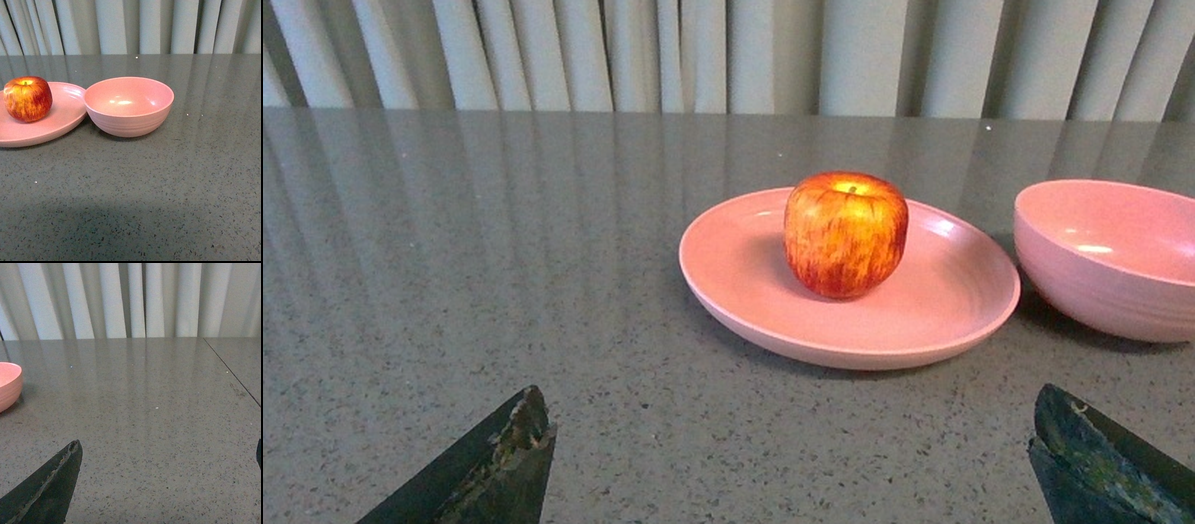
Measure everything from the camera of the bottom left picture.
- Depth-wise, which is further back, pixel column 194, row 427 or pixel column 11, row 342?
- Pixel column 11, row 342
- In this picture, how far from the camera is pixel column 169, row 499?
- 20.6 cm
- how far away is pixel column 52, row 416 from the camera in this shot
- 34.3 cm
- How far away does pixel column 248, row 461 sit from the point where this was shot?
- 23.9 cm
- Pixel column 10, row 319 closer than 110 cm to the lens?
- Yes
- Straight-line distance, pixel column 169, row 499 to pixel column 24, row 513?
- 17.3 cm
